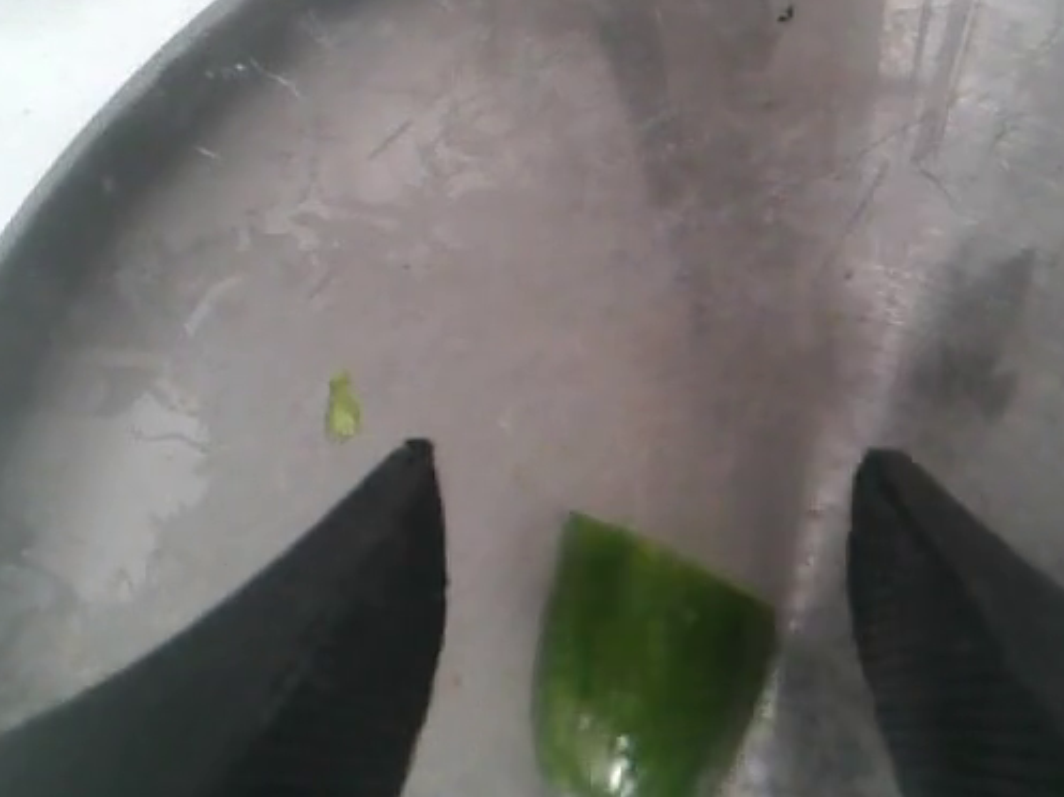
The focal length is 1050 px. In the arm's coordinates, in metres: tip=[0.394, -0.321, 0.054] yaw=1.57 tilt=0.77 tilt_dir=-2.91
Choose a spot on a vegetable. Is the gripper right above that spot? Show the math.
Vegetable: pixel (651, 669)
Going straight down, the gripper lands at: (679, 543)
Error right in the picture: about -0.003 m
Error up in the picture: about -0.015 m
Picture right, in the arm's axes = (cos(yaw), sin(yaw)) = (cos(1.57), sin(1.57)) = (0.001, 1.000)
Picture up, in the arm's axes = (-sin(yaw), cos(yaw)) = (-1.000, 0.001)
Move = error right * picture right + error up * picture up = -0.003 * (0.001, 1.000) + (-0.015) * (-1.000, 0.001) = (0.015, -0.003) m
Goal = tip + move = (0.394, -0.321) + (0.015, -0.003) = (0.409, -0.324) m
Distance to move = sqrt(0.015^2 + (-0.003)^2) = 0.015 m
Lined up (within 0.02 m)? 0.015 < 0.02, so yes
